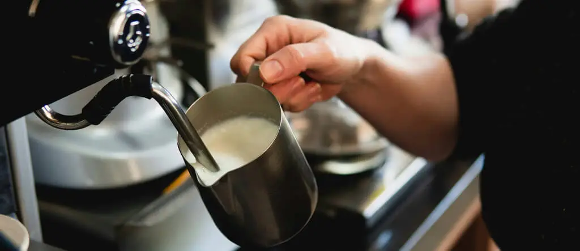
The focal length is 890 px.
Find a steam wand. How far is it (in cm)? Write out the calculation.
Pixel: (121, 93)
Opposite edges: (36, 110), (196, 130)
Span in the image = sqrt((196 - 36)^2 + (130 - 110)^2) = 161 px
True span: about 13.6 cm
Distance from the camera = focal length * true span / span in the image = 890 * 13.6 / 161 = 75.2 cm
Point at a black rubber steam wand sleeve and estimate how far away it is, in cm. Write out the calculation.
Pixel: (116, 96)
Opposite edges: (82, 115), (150, 76)
Span in the image = sqrt((150 - 82)^2 + (115 - 76)^2) = 78 px
True span: about 6.5 cm
Distance from the camera = focal length * true span / span in the image = 890 * 6.5 / 78 = 74.2 cm
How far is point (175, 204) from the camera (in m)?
1.013
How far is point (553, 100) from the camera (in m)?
1.038
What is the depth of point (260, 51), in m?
0.958
